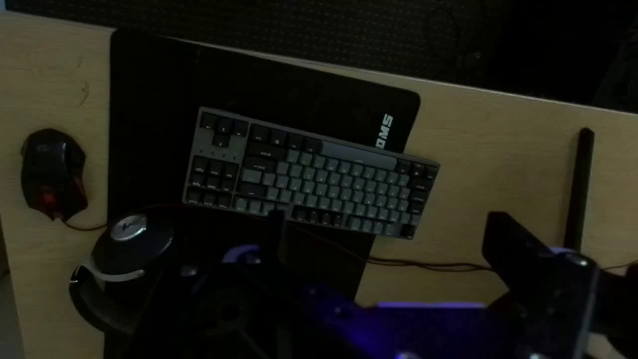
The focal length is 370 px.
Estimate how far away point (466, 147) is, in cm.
58.0
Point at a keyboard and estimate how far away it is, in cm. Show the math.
Location: (346, 186)
Edges: (190, 154), (426, 200)
Size in the image = √((426 − 190)² + (200 − 154)²) = 240 px
Actual size ≈ 35.5 cm
Depth = focal length × actual size / size in the image = 370 × 35.5 / 240 = 54.7 cm
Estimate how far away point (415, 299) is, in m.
0.691
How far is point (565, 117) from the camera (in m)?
0.594
